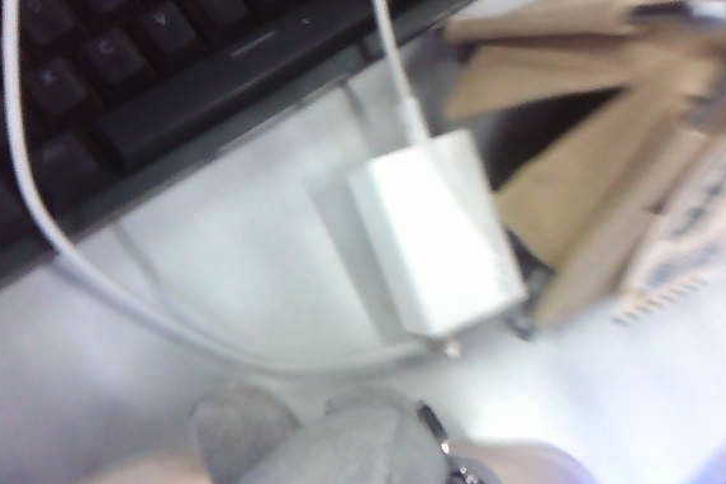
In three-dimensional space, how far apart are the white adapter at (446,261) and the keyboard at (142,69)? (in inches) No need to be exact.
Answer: 5 inches.
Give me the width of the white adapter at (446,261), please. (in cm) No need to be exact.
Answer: 5 centimeters.
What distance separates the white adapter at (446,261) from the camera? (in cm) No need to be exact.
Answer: 20 centimeters.
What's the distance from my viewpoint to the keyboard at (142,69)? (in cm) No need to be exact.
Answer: 18 centimeters.
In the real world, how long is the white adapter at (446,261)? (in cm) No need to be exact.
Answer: 7 centimeters.
